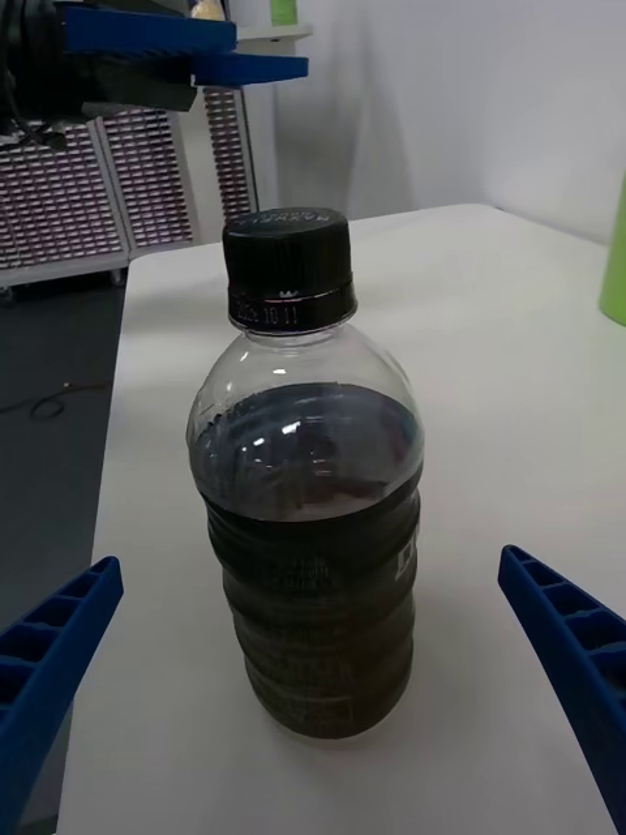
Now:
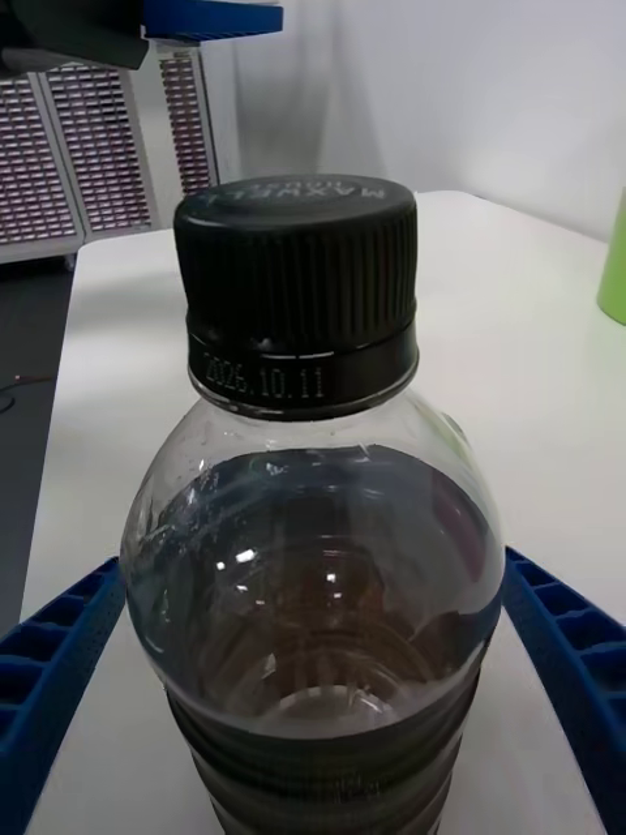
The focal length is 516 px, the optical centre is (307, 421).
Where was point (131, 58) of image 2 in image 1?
[182, 102]
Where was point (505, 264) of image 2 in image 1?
[516, 269]
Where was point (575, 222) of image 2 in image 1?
[588, 230]
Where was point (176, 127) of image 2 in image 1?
[217, 147]
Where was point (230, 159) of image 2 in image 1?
[268, 176]
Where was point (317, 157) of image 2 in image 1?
[350, 173]
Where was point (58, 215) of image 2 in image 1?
[105, 233]
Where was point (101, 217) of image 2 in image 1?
[145, 234]
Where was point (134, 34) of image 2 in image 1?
[186, 83]
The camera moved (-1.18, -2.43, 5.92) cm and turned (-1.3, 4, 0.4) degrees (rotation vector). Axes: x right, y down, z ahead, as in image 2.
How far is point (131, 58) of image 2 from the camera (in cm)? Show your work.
In image 1: (182, 102)
Lens distortion: too large to triangulate
Depth ≈ 33.9 cm
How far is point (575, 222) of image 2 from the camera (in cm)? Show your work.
In image 1: (588, 230)
Lens distortion: small
Without the rotation = (588, 230) rotated by (1.3, -4, -0.4) degrees = (544, 222)
Disparity in x = 544 - 575 = -31 px
Pixels from centre = 544 - 307 = 237 px
Depth = (focal length * move right - pixels from centre * move ahead) / disparity = (516 * (-1.18) - 237 * 5.92) / (-31) = (-608.88 - 1403.04) / (-31) = -2011.92 / (-31) = 64.9 cm
